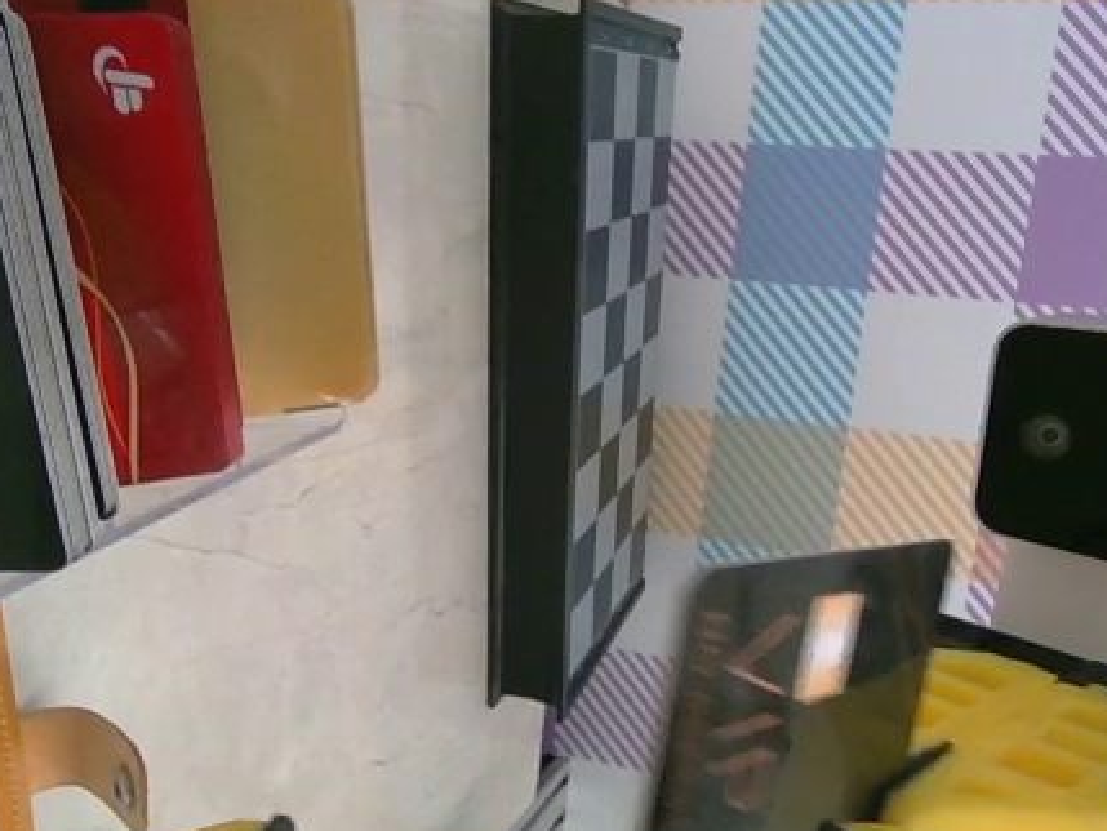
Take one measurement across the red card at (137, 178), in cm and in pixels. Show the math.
Real size ≈ 8.3 cm
Edge pixels: (105, 14), (196, 470)
Size in pixels = √((196 − 105)² + (470 − 14)²) = 465 px
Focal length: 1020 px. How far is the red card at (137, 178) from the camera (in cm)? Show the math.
Depth = focal length × real size ÷ size in pixels = 1020 × 8.3 ÷ 465 = 18.2 cm
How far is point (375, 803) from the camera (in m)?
0.443
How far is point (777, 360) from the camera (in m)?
0.667
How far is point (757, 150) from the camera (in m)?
0.655
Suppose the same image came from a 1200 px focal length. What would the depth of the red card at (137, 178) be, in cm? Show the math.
Depth = focal length × real size ÷ size in pixels = 1200 × 8.3 ÷ 465 = 21.4 cm
